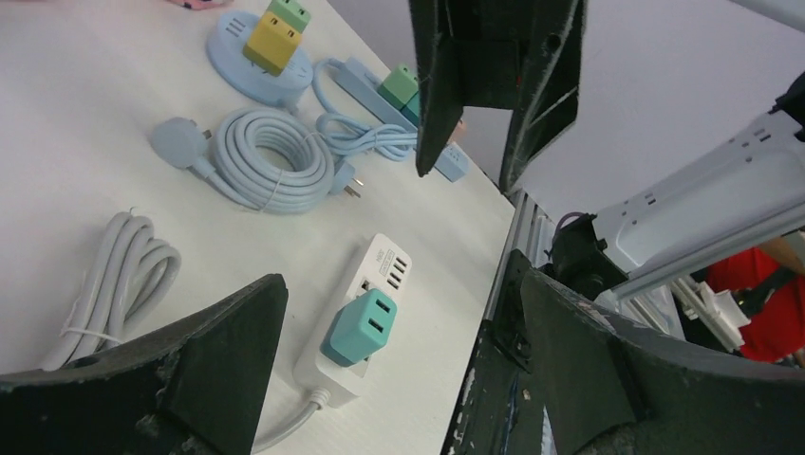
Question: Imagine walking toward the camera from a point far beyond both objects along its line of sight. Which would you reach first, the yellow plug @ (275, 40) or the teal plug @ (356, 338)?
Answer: the yellow plug

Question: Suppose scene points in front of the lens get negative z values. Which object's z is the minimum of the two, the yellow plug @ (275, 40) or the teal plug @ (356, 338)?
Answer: the yellow plug

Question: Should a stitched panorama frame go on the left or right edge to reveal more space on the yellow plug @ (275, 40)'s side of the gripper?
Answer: left

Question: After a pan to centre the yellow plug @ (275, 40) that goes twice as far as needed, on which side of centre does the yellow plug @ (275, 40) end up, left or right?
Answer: right

